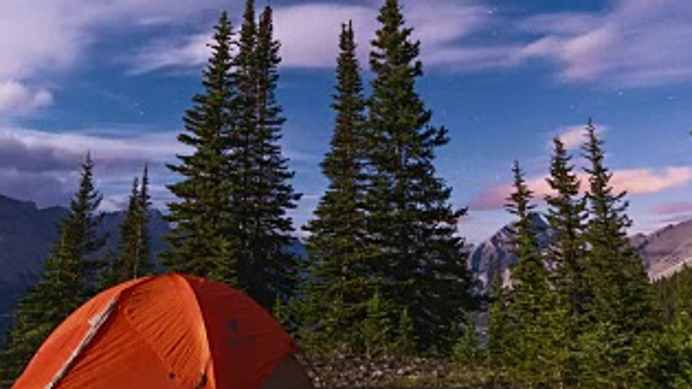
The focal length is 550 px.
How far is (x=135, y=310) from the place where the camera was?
28.6 ft

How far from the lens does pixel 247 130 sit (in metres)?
30.5

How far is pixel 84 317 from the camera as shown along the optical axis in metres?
8.98

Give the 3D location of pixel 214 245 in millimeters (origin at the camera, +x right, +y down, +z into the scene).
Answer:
(-6897, 2462, 28399)

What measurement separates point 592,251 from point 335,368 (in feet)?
91.4

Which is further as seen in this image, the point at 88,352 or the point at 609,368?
the point at 609,368

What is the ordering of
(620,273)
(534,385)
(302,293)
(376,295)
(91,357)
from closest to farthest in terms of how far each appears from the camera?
(91,357)
(534,385)
(376,295)
(302,293)
(620,273)

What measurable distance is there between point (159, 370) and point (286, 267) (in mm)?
22380

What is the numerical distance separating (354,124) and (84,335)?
2168cm

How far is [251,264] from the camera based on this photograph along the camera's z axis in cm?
2879

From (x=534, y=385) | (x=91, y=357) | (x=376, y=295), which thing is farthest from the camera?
(x=376, y=295)

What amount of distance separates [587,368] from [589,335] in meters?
1.39

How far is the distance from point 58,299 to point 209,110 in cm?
1371

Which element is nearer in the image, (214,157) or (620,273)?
(214,157)

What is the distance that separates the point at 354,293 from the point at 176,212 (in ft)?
36.6

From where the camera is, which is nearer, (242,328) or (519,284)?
(242,328)

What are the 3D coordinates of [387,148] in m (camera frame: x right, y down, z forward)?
(1.81, -2.25, 25.62)

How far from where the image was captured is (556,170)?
39.1m

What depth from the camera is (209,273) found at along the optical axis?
27940 millimetres

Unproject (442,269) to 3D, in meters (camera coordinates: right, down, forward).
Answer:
(4.04, 3.07, 24.79)

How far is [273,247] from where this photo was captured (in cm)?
3029

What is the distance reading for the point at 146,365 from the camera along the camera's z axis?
820cm

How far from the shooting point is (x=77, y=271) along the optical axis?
32.4m
